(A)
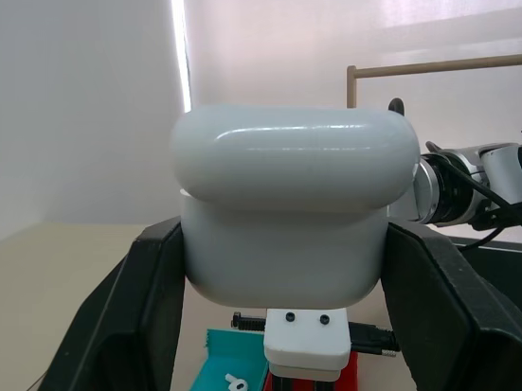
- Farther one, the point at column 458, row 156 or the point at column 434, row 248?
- The point at column 458, row 156 is further away.
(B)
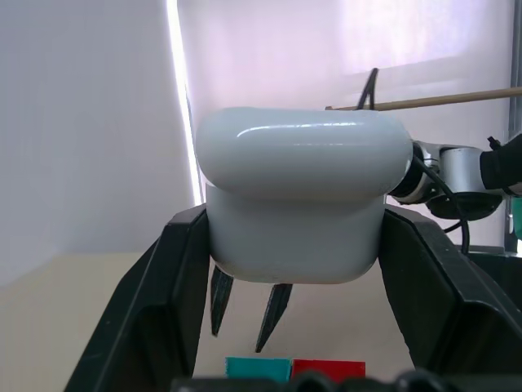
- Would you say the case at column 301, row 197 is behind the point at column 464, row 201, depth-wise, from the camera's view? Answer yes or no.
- no
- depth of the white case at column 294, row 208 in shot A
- Maybe 79 millimeters.
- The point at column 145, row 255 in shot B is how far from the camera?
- Approximately 70 millimeters.
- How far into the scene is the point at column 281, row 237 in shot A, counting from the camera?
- Estimated at 87 millimeters.
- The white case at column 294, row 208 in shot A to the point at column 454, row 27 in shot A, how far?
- Looks like 979 millimeters.
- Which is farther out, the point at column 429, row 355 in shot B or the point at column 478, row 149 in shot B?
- I think the point at column 478, row 149 in shot B.
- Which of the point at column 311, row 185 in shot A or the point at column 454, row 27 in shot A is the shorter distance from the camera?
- That's the point at column 311, row 185 in shot A.
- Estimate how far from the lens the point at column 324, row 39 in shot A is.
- The camera is 946 millimeters from the point at column 324, row 39 in shot A.
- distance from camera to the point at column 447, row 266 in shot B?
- I'd say 63 millimeters.
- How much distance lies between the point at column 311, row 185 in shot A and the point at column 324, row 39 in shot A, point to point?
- 965 millimeters
